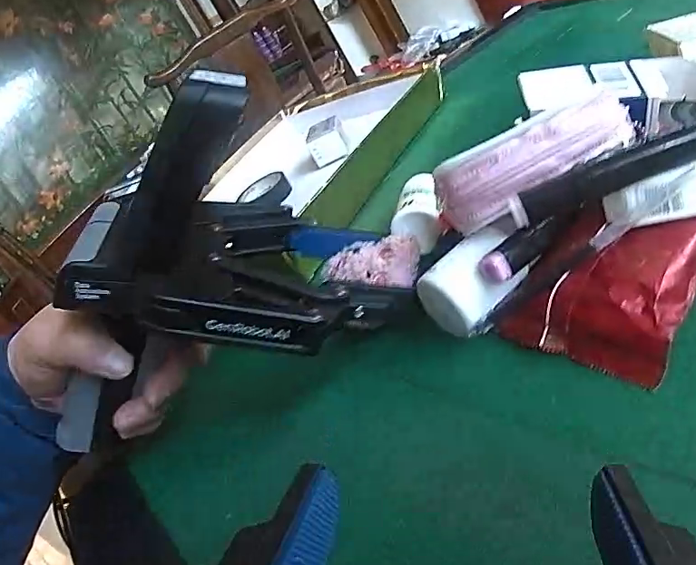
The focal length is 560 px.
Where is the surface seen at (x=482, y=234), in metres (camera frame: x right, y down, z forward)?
(0.061, -0.022, 0.251)

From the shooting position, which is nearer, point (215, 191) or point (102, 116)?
point (215, 191)

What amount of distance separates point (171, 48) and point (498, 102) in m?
3.23

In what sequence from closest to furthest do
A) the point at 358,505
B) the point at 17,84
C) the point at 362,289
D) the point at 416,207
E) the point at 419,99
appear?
the point at 358,505
the point at 362,289
the point at 416,207
the point at 419,99
the point at 17,84

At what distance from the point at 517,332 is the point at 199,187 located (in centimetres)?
14.7

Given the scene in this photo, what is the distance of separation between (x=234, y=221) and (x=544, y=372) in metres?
0.17

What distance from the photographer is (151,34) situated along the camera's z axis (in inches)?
121.14

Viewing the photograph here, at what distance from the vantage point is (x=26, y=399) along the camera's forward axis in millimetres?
285

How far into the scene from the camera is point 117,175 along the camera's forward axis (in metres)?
3.04

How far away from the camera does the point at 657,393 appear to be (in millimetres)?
174

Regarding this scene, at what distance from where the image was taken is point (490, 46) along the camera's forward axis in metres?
0.70

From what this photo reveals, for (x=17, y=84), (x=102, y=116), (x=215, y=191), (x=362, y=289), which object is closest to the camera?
(x=362, y=289)

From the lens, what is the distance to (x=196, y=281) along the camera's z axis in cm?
22.8

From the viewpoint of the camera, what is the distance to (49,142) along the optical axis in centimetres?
279.5

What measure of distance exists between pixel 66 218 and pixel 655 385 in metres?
3.22

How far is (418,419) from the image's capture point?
233 millimetres

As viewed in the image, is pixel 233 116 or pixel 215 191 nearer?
pixel 233 116

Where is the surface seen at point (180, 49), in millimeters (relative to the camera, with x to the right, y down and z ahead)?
(-1105, -1453, 3204)

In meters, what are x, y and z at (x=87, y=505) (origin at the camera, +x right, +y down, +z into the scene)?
(-0.185, 0.144, 0.331)

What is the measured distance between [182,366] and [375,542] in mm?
140

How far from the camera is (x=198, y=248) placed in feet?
0.79

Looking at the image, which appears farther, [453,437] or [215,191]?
[215,191]

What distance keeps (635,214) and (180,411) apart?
0.30 metres
